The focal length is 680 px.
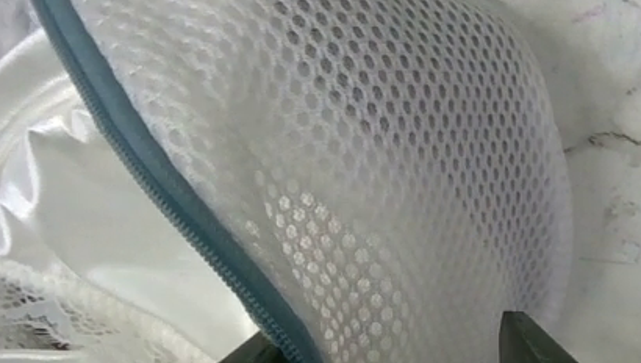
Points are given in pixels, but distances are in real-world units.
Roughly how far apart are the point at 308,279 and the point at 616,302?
13.8 centimetres

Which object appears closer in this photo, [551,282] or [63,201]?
[551,282]

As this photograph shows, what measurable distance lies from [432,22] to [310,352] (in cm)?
8.0

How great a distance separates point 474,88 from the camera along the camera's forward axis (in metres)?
0.154

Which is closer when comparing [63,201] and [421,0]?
[421,0]

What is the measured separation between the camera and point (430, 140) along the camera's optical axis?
14.2 cm

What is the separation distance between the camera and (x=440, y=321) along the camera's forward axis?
0.139 m

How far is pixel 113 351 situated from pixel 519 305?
0.119 meters

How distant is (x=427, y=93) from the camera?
0.145m

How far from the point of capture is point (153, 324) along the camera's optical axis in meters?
0.202

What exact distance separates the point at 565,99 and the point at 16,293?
0.175 meters

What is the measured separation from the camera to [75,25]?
0.131 meters

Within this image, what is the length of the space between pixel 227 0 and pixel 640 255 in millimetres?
153

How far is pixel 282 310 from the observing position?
0.389ft

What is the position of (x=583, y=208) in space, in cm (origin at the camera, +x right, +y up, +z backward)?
(8.7, -0.9, -21.4)

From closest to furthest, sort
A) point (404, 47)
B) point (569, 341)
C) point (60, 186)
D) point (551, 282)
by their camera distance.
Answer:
point (404, 47) → point (551, 282) → point (60, 186) → point (569, 341)

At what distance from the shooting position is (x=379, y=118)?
0.449 feet

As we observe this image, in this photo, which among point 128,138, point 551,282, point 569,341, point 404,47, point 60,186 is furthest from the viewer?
point 569,341

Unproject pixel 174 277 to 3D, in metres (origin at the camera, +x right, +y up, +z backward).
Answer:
(-0.040, -0.027, -0.198)

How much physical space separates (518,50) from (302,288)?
92 millimetres

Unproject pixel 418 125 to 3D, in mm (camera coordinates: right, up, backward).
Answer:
(21, 11, -141)

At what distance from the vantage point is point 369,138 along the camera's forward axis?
13.5cm

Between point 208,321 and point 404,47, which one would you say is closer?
point 404,47
